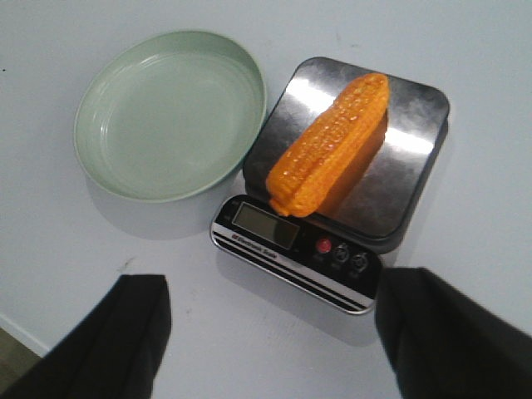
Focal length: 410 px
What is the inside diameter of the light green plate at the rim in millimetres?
About 188 mm
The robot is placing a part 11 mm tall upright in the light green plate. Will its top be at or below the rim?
Yes
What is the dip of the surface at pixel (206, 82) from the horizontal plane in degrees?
About 3°
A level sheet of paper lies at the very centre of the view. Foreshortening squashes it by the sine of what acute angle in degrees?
About 65°
